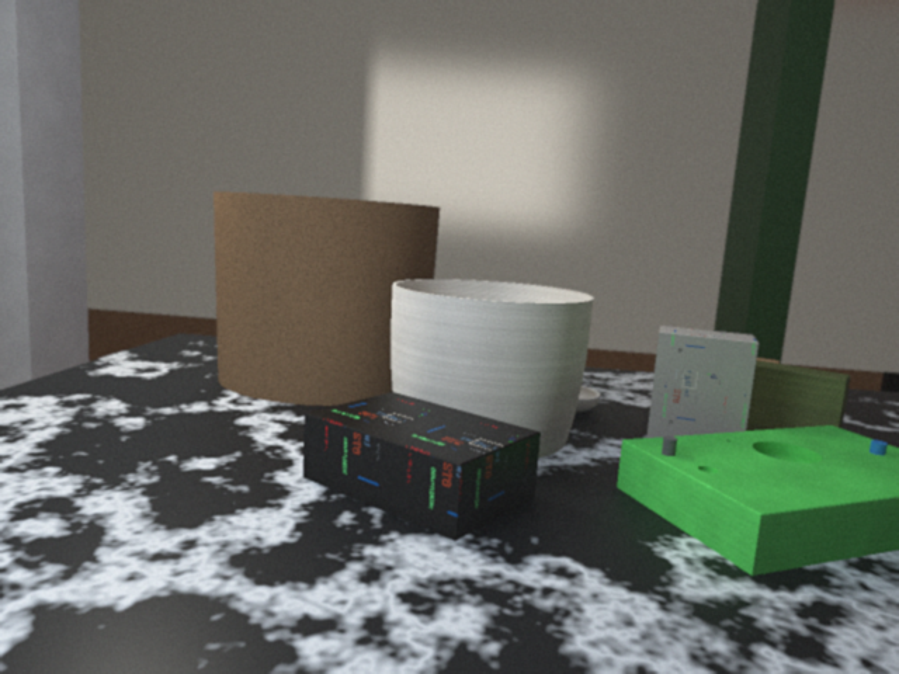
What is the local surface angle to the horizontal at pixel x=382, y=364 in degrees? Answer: 88
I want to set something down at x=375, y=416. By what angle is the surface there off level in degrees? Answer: 0
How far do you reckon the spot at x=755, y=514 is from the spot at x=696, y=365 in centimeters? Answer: 16.5
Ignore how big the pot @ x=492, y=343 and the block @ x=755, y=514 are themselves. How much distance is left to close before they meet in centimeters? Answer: 5.6
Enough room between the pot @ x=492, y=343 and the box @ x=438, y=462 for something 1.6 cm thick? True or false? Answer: False
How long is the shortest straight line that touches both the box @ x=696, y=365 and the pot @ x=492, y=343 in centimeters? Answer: 4.8
